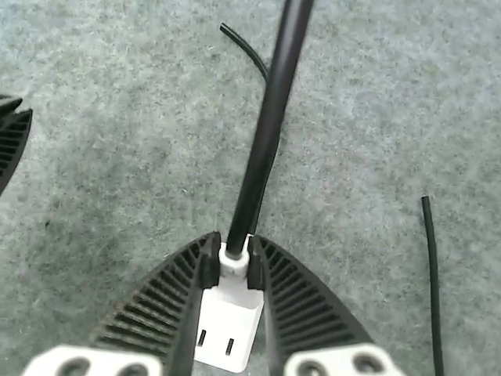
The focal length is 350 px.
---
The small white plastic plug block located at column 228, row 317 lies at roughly 16.1 centimeters from the camera.
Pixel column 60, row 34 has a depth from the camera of 24.1 centimeters.
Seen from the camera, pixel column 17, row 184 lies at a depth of 20.3 centimeters.
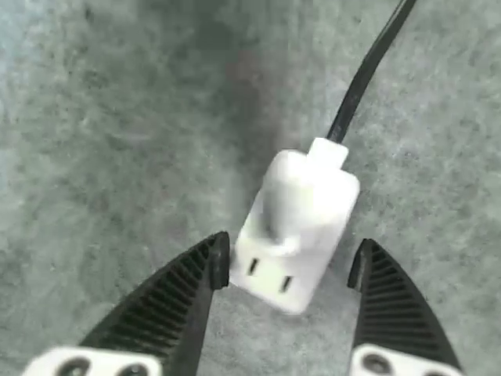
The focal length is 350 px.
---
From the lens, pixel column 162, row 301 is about 9.4 centimeters away.
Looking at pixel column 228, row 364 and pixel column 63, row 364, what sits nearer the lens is pixel column 63, row 364.
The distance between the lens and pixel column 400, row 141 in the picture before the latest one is 19.9 centimeters.
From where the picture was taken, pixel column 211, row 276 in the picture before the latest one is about 11.4 centimeters away.
